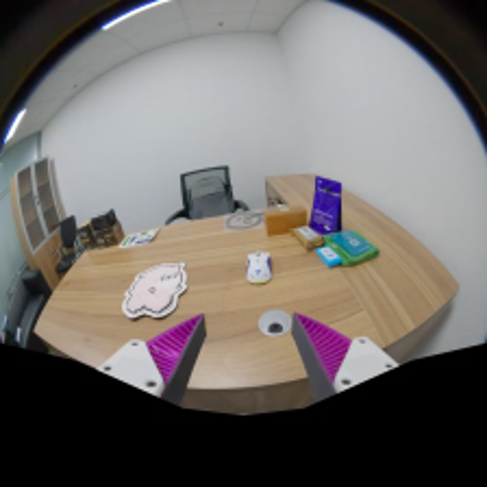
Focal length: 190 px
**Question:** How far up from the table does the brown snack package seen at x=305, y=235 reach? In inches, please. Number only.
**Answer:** 1.4

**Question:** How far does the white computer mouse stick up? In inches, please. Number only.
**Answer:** 1.4

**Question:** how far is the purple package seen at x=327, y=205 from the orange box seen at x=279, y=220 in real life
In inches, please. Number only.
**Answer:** 6.8

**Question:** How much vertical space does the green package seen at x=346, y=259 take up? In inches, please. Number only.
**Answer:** 1.1

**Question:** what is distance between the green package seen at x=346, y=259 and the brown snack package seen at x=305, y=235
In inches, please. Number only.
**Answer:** 6.2

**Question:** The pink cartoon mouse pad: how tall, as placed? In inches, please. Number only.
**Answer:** 0.7

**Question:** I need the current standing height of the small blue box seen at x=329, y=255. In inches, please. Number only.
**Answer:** 0.9

